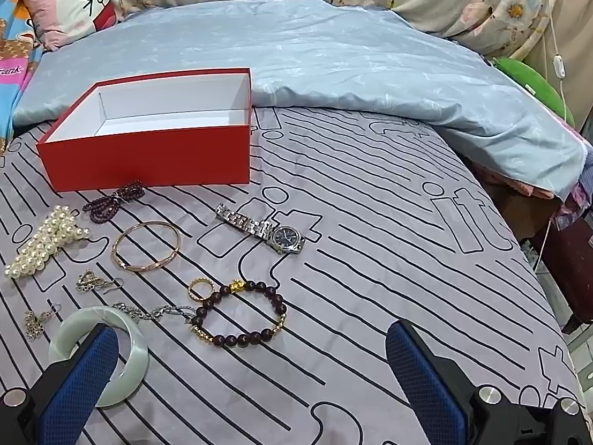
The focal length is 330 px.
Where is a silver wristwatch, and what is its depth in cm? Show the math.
Pixel: (282, 238)
Endpoints: (216, 214), (302, 246)
Size in pixels = sqrt((302 - 216)^2 + (246 - 214)^2) = 92 px
Actual size: about 8.2 cm
Distance from the camera = focal length * actual size / size in pixels = 330 * 8.2 / 92 = 29.4 cm
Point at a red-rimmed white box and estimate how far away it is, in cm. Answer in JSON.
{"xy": [192, 115], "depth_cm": 44.8}
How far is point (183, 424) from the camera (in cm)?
17.6
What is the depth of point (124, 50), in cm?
62.4
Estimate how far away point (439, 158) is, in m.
0.379
